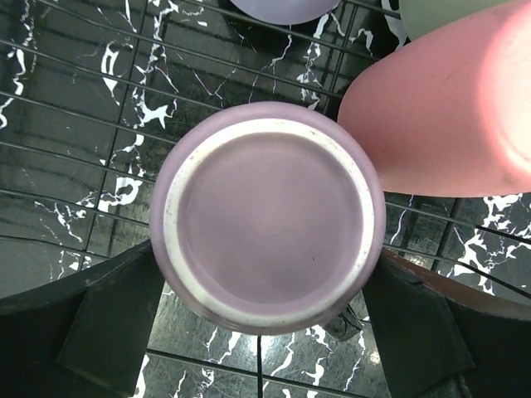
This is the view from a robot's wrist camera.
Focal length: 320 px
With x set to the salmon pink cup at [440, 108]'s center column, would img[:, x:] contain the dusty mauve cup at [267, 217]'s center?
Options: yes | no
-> no
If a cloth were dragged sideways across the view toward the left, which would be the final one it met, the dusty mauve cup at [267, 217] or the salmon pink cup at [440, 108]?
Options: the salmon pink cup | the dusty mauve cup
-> the dusty mauve cup
